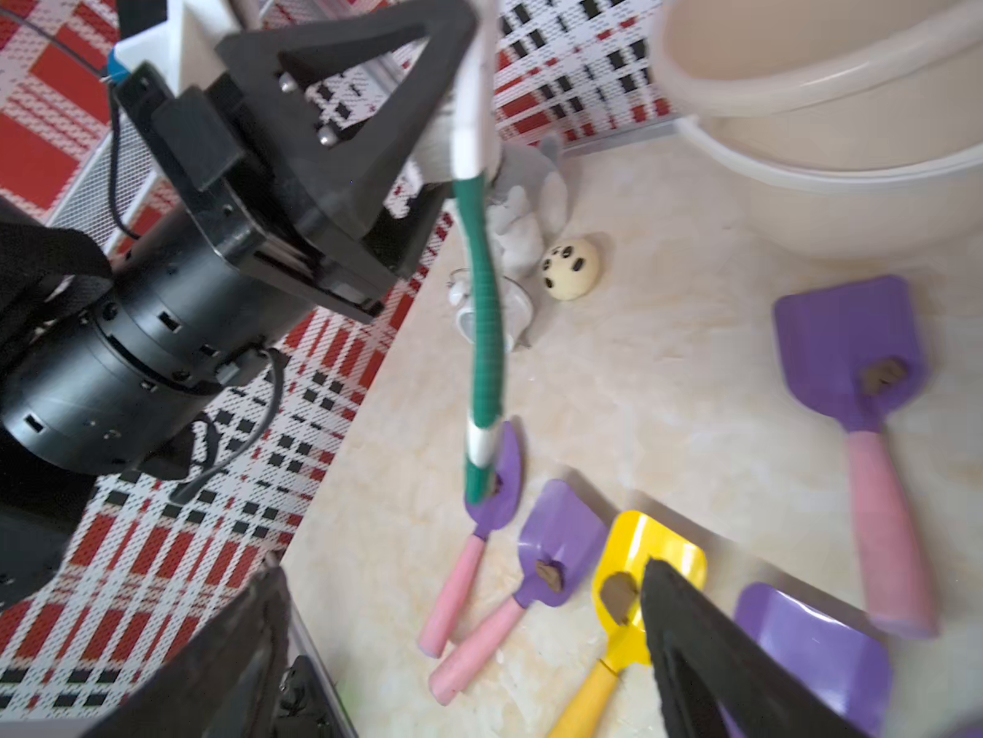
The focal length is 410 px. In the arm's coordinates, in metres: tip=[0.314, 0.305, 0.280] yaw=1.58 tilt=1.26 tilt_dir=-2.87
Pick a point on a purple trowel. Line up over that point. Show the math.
Purple trowel: pixel (848, 345)
Where the gripper would land: (745, 687)
Gap right in the picture: about 0.136 m
Gap up in the picture: about 0.169 m
Picture right, in the arm's axes = (cos(yaw), sin(yaw)) = (cos(1.58), sin(1.58)) = (-0.009, 1.000)
Picture up, in the arm's axes = (-sin(yaw), cos(yaw)) = (-1.000, -0.009)
Move = gap right * picture right + gap up * picture up = 0.136 * (-0.009, 1.000) + 0.169 * (-1.000, -0.009) = (-0.170, 0.134) m
Target = tip + move = (0.314, 0.305) + (-0.170, 0.134) = (0.144, 0.439) m
Length of the move = sqrt((-0.170)^2 + 0.134^2) = 0.216 m
Lined up to begin with (within 0.02 m)? 0.216 >= 0.02, so no
